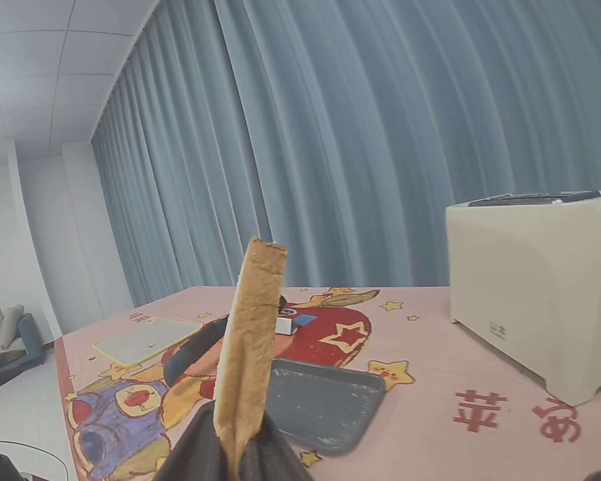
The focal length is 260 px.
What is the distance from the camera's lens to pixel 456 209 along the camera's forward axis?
0.312m

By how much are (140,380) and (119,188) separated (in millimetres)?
3135

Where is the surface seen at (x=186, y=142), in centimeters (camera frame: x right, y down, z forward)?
(-72.1, -66.7, 160.7)

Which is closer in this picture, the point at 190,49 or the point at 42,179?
the point at 190,49

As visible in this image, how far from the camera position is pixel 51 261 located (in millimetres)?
2656

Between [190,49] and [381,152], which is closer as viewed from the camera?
[381,152]

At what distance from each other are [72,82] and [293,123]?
101.93 inches

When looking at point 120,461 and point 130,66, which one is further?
point 130,66

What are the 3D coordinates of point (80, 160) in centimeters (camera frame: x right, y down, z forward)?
(-317.7, -131.2, 304.1)

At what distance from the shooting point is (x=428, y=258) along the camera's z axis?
91.7 centimetres

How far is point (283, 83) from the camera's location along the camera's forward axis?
112.1 cm

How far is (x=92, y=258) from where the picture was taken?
3.067m

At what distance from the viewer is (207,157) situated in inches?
58.60

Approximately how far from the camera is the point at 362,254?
1070 mm

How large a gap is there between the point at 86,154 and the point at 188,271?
9.917ft

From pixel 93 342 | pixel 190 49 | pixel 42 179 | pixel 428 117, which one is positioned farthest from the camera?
pixel 42 179

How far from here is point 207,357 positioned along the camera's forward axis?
0.377 metres

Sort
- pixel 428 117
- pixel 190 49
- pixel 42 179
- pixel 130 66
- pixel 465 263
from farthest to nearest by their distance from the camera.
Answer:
pixel 42 179, pixel 130 66, pixel 190 49, pixel 428 117, pixel 465 263

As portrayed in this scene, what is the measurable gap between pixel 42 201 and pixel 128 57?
8.118 feet

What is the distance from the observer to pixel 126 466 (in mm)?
159

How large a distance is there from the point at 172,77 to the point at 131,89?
0.867m

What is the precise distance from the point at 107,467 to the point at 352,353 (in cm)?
31.2

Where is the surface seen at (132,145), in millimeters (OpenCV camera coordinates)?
(-1568, -975, 2175)
